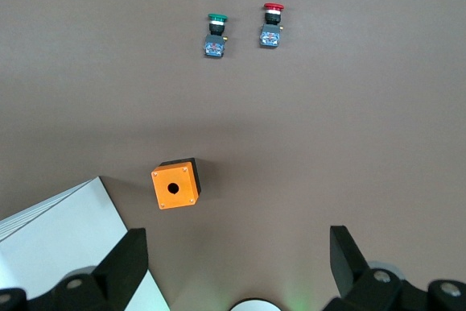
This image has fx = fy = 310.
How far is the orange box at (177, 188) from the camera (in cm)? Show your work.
Physical span ≈ 8.9 cm
Edges: (171, 161), (181, 205)
Span in pixels = √((181 - 171)² + (205 - 161)²) = 45 px
Distance from the camera = focal length · physical span / span in pixels = 310 · 8.9 / 45 = 61.3 cm
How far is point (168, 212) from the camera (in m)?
0.678
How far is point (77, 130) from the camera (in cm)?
65.2
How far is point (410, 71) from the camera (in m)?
0.618
